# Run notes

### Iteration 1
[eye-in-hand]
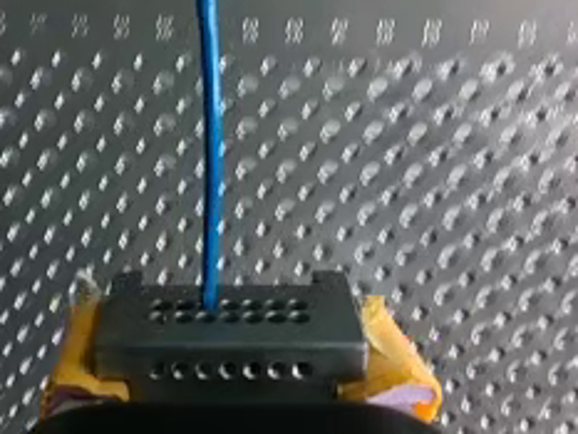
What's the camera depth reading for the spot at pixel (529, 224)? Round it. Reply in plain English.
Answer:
I'd estimate 14 in.
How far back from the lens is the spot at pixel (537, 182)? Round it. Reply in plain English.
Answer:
That's 14 in.

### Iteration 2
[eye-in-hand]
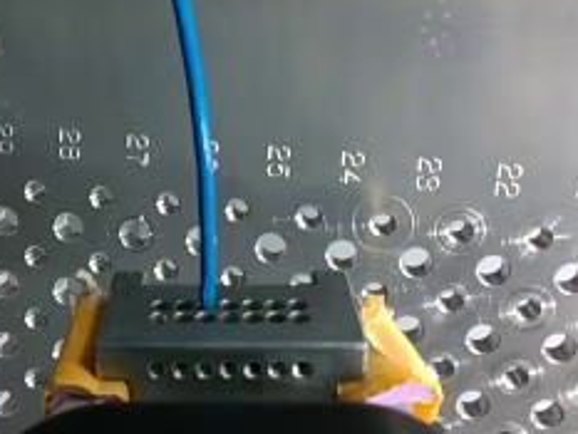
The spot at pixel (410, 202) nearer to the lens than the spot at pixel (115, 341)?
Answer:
no
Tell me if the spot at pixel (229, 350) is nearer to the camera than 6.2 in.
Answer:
yes
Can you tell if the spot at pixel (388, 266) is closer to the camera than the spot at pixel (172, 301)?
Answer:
no
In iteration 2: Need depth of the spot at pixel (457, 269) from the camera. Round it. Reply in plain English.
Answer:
It's 8 in away.

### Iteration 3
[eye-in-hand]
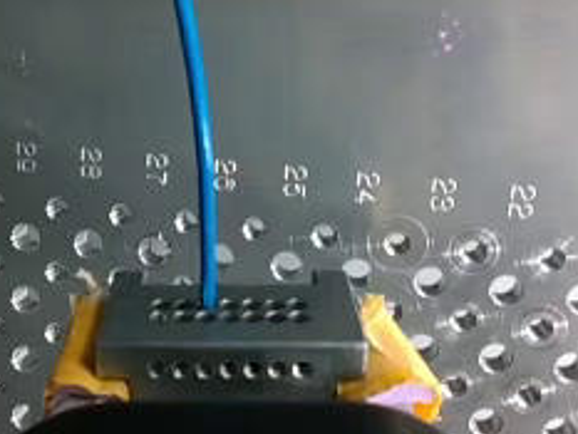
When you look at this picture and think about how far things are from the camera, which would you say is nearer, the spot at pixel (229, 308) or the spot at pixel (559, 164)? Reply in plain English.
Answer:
The nearer one is the spot at pixel (229, 308).
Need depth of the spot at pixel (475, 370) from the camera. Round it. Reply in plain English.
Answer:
Somewhere near 9 in.

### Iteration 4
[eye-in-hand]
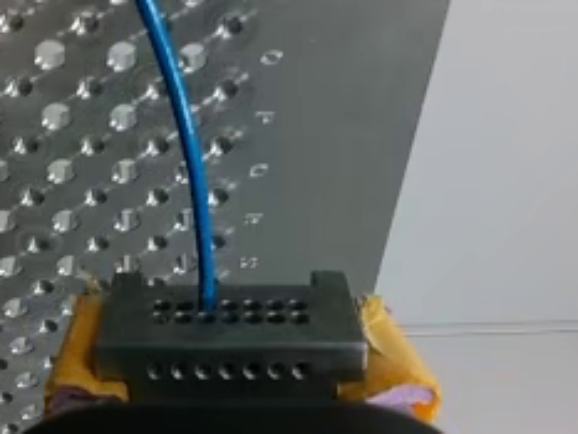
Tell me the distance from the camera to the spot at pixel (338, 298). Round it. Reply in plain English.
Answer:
About 5 in from the camera.
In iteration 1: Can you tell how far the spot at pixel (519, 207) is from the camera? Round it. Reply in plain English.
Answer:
14 in from the camera.

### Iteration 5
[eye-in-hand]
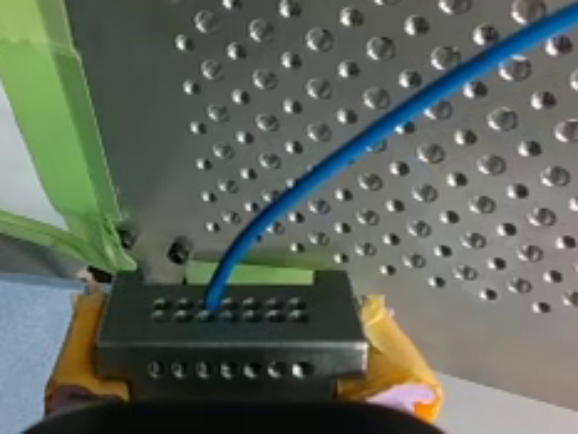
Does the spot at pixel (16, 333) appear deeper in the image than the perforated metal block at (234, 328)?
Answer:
yes

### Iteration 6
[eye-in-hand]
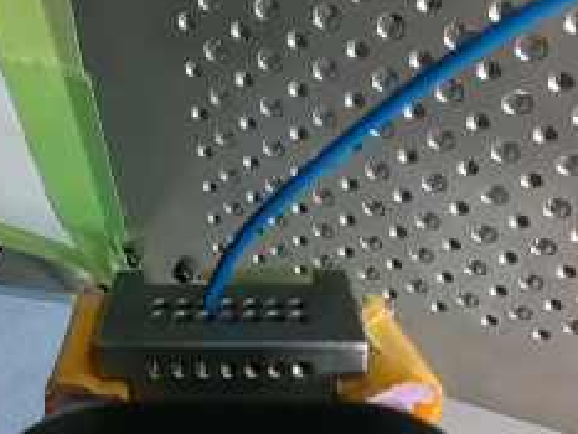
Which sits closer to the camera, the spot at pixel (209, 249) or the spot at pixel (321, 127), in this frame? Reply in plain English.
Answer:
The spot at pixel (321, 127) is nearer.
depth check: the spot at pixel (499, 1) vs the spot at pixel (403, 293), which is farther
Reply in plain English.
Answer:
My answer is the spot at pixel (403, 293).
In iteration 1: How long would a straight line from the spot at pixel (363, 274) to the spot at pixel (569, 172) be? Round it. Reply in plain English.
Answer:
4 in or so.
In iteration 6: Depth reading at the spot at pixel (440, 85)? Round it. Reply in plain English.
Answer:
It's 10 in away.
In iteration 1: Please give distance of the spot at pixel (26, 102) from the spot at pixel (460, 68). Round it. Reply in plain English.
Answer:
Looks like 8 in.
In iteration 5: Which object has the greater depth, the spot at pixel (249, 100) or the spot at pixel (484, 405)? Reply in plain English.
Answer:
The spot at pixel (484, 405) lies farther out.
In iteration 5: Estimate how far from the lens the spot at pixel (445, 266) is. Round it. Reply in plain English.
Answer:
12 in, roughly.
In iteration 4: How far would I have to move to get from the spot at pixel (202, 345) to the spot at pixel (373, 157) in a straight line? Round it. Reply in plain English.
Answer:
Around 6 in.
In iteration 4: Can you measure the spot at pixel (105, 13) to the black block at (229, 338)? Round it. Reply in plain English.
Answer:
~5 in
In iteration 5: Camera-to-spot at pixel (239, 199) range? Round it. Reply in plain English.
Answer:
About 13 in.
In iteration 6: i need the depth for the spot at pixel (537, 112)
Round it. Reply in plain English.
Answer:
The spot at pixel (537, 112) sits about 9 in away.
